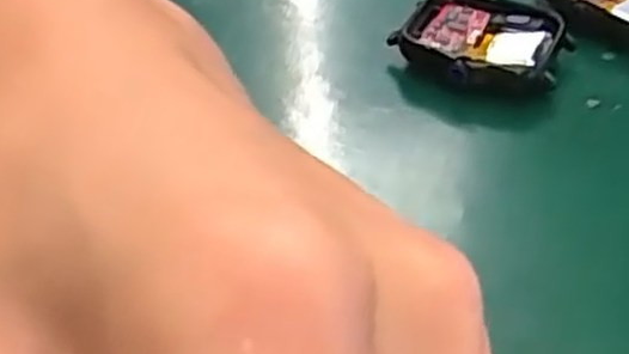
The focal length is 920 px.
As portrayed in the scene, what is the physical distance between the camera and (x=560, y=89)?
0.815 ft

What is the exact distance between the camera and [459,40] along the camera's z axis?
10.46 inches

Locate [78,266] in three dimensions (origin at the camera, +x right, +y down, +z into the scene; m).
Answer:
(-0.029, 0.011, 0.122)

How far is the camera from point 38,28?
170 millimetres

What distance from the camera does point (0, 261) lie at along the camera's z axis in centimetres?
13.0

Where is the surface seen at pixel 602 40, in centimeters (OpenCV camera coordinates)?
(8.6, -4.1, 26.6)

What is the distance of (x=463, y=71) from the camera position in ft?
0.809

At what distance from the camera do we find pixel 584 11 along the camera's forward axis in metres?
0.268

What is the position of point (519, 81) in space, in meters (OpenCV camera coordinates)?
(0.055, -0.026, 0.243)

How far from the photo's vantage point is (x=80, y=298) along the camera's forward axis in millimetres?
121

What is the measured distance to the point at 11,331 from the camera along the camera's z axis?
12.7 centimetres

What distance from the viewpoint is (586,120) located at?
0.249 meters
